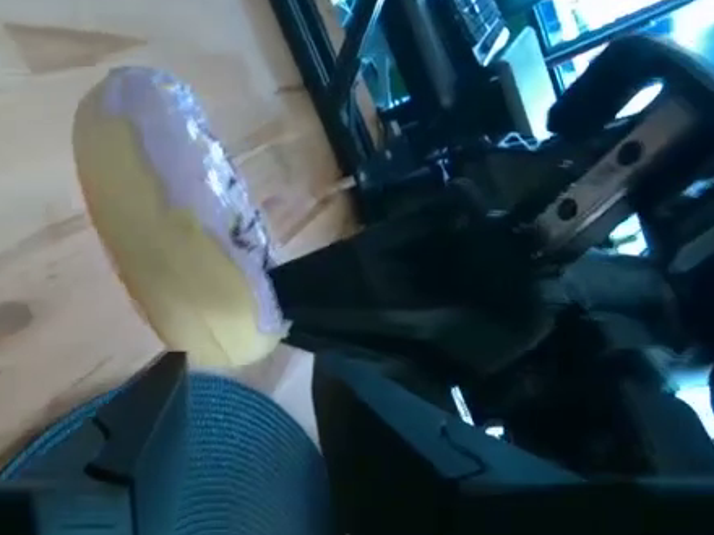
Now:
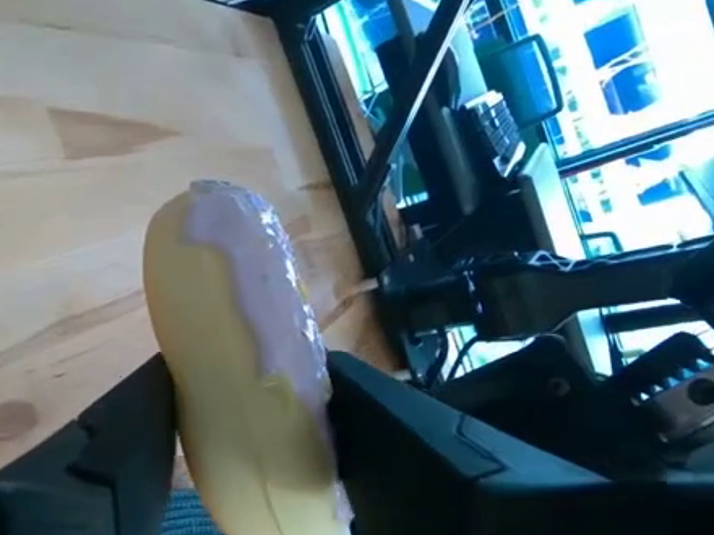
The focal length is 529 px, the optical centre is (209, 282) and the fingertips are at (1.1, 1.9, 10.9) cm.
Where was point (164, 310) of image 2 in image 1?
[91, 178]
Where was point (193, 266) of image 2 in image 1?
[110, 137]
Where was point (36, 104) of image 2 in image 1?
out of view
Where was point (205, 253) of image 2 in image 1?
[119, 125]
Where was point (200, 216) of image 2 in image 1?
[114, 94]
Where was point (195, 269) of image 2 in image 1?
[112, 140]
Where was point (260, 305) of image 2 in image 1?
[165, 160]
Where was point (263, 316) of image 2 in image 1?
[168, 167]
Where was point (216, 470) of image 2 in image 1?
[166, 314]
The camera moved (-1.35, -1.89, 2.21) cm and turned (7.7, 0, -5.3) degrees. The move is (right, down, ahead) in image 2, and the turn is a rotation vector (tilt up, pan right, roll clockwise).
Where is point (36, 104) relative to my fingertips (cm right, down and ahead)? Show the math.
Match in image 1: out of view, so can't triangulate
Estimated depth ≈ 29.6 cm
Right of the camera = (x - centre x) · depth / focal length = (36 - 209) · 29.6 / 529 = -9.7 cm
Down from the camera = (y - centre y) · depth / focal length = (104 - 282) · 29.6 / 529 = -10.0 cm
From the fingertips = (right, down, depth) - fingertips = (-9.7, -10.0, 29.6) - (1.1, 1.9, 10.9) = (-10.8, -11.9, 18.7) cm
Between the fingers? no
